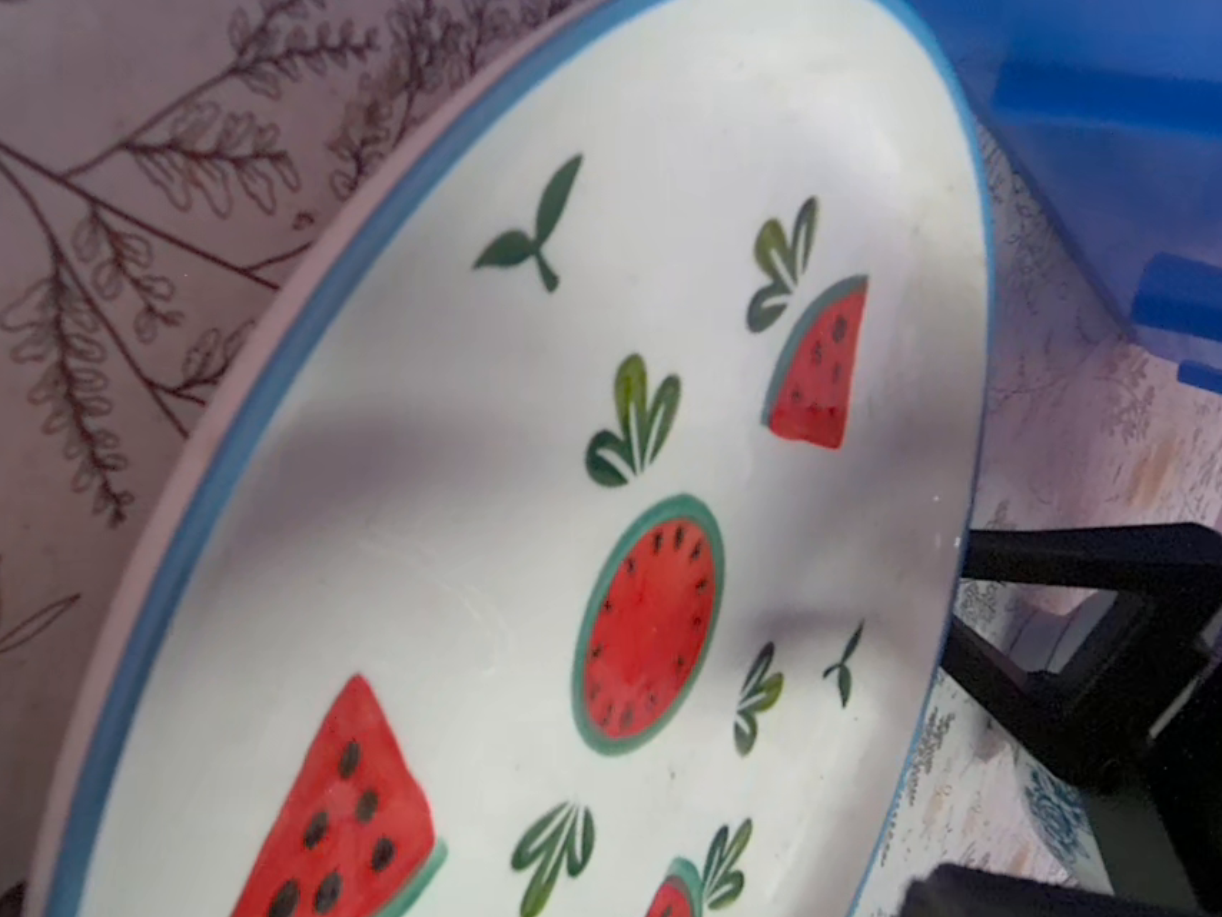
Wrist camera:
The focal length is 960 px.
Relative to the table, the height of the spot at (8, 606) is 0.0 cm.
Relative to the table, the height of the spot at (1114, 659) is 5.0 cm.
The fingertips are 3.9 cm off the table.
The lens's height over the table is 9.0 cm.
